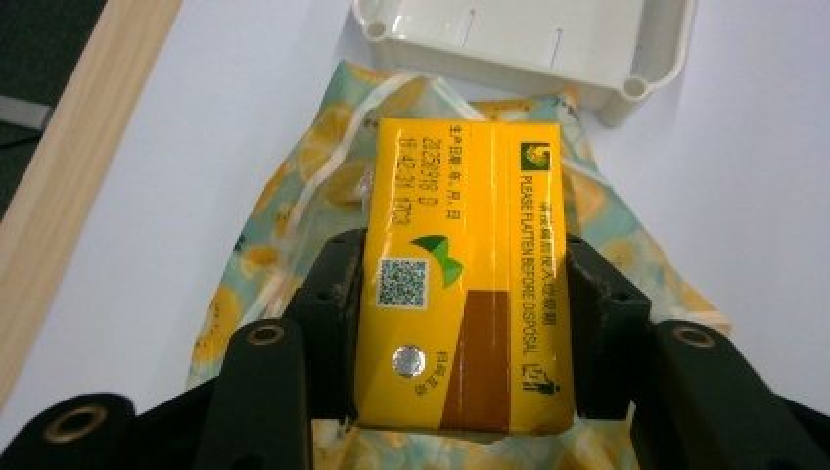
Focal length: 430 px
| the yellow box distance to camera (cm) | 8.2 |
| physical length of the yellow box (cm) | 6.5 |
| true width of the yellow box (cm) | 4.1 |
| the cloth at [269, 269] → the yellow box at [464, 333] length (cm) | 20.2 |
